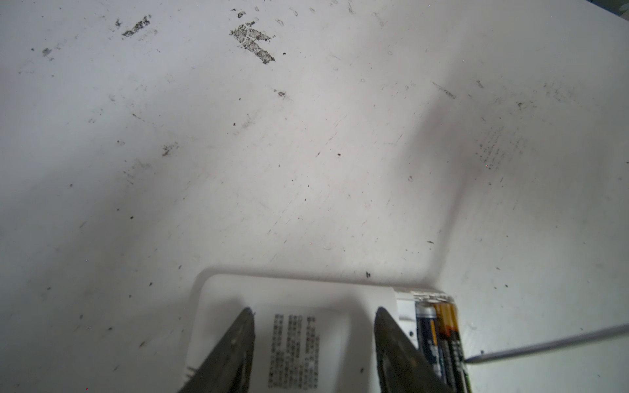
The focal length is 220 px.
**quick q: pixel (548, 354) under 20 cm from the cam?**
Yes.

**distance camera pixel (560, 79)
In cm, please.**
19.2 cm.

**If I drew a straight line from pixel (151, 41) to pixel (448, 84), how long would it be in cm?**
23.8 cm.

**Less than 10 cm between the lens and pixel (151, 41)?**
No.

**What's the camera's distance to pixel (537, 222) in cm?**
14.3 cm.

**Please tell me the depth of pixel (123, 357) as seen from the camera. In cm, please.**
10.4 cm.

**Determine whether pixel (99, 27) is positioned at a distance of less than 10 cm from the camera.**
No.

